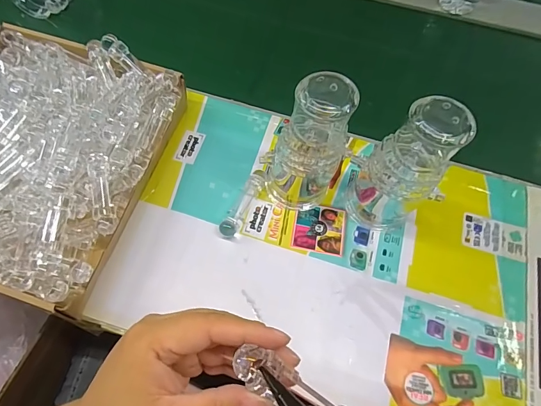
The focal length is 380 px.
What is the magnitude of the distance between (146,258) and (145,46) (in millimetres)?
357

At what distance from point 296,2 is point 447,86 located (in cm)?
33.5

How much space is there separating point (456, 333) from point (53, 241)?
438 mm

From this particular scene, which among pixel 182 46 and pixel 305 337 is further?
pixel 182 46

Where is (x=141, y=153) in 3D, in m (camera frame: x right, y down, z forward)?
(-0.153, -0.058, 0.434)

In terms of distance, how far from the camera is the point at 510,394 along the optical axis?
404 mm

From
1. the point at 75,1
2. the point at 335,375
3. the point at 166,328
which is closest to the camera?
the point at 166,328

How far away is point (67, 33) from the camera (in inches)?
24.92

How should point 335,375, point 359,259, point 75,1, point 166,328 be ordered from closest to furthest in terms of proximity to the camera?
point 166,328, point 335,375, point 359,259, point 75,1

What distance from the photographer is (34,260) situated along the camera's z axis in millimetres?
355

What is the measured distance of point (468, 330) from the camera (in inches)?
16.91

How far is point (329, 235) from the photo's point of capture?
46.3 cm

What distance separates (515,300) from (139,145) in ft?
1.52

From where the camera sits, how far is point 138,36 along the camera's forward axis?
23.09 inches

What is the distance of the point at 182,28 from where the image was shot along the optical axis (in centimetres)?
62.3

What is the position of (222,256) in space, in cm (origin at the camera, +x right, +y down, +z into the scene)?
(-5.7, 6.3, 43.9)

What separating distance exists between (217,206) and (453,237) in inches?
11.50

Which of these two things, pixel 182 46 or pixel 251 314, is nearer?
pixel 251 314

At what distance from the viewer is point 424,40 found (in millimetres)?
703

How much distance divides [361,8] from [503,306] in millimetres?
508

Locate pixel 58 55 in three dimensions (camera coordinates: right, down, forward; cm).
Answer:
(-25.4, -17.6, 43.3)

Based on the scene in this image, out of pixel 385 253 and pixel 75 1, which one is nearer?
pixel 385 253

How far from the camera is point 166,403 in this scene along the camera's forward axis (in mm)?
193
